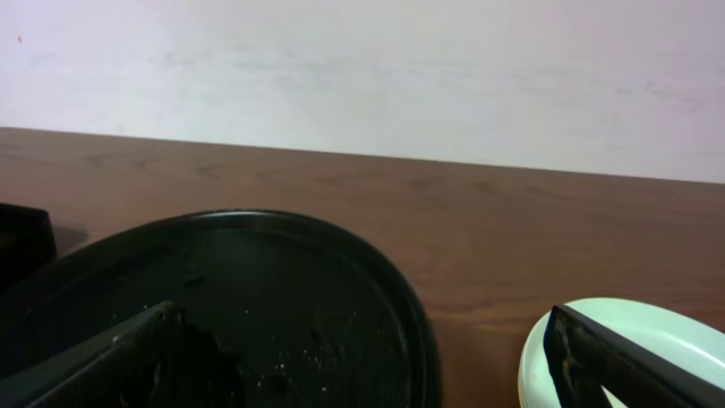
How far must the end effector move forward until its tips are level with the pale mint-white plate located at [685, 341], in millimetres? 138 millimetres
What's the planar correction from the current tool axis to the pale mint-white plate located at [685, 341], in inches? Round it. right by 10 inches, down by 6 inches
